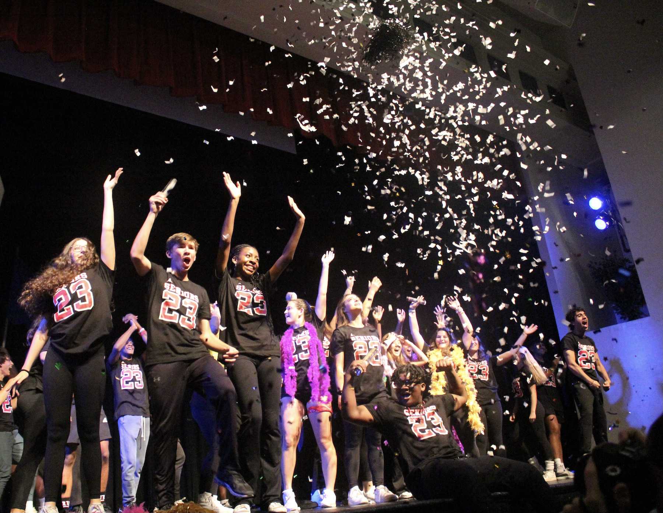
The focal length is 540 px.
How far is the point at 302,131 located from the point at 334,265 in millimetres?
1584

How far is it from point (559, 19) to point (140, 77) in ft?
16.9

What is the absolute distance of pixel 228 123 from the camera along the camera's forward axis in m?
5.71

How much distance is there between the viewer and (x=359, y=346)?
419 centimetres

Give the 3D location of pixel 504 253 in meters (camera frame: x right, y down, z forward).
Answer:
(2.52, -0.05, 7.91)

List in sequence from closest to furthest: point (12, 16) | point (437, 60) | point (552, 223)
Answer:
point (12, 16)
point (437, 60)
point (552, 223)

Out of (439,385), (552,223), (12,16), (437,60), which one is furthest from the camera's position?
(552,223)

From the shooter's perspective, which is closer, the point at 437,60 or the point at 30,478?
the point at 30,478

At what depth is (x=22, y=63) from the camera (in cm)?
459

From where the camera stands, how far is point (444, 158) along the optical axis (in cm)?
708

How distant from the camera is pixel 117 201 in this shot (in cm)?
492

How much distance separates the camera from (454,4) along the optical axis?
284 inches

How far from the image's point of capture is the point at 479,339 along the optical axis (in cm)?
706

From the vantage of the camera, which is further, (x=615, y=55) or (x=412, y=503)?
(x=615, y=55)

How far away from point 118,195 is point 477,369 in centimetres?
376

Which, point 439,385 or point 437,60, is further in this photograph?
point 437,60

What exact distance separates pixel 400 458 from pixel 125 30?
4.25 m

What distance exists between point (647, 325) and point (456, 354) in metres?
3.23

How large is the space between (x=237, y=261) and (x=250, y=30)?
3.19 m

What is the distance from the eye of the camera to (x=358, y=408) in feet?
11.0

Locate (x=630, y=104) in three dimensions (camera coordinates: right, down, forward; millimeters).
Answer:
(3823, -1948, 6969)

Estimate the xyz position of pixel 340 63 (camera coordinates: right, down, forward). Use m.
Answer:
(0.10, -2.27, 6.43)

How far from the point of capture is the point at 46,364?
2842mm
